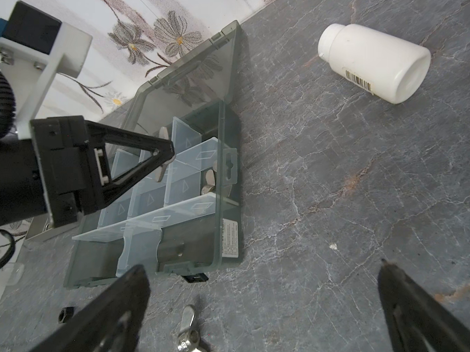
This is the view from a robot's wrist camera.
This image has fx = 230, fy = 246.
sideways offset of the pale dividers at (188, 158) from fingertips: Left by 4 inches
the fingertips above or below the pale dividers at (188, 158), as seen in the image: Below
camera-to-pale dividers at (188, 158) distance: 12 inches
